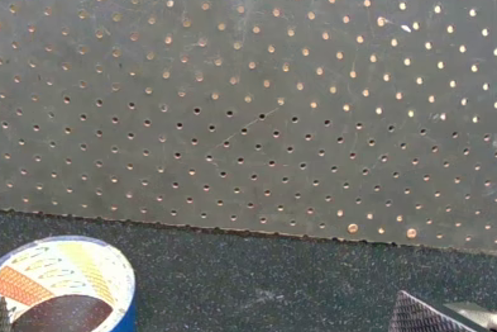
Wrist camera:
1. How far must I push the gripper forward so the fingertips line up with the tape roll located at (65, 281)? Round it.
14 cm
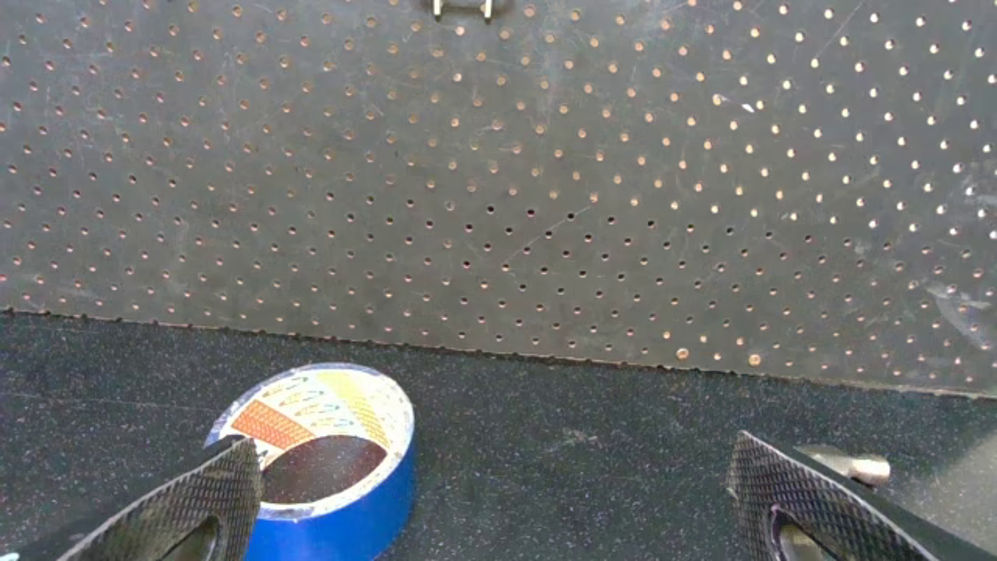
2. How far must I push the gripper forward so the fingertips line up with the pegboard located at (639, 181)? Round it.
24 cm
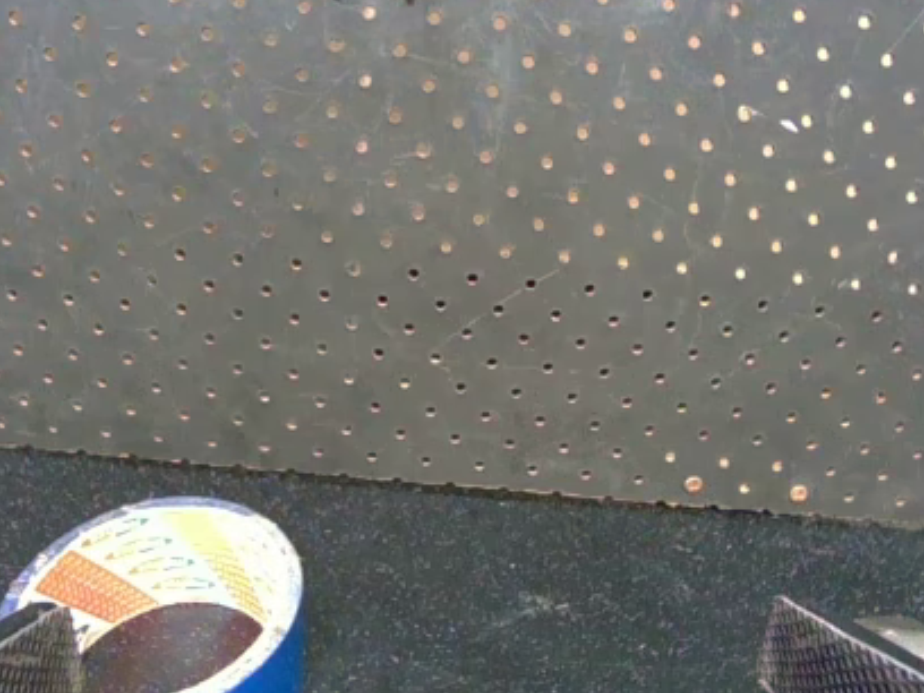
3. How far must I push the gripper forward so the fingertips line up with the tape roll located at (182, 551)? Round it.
14 cm
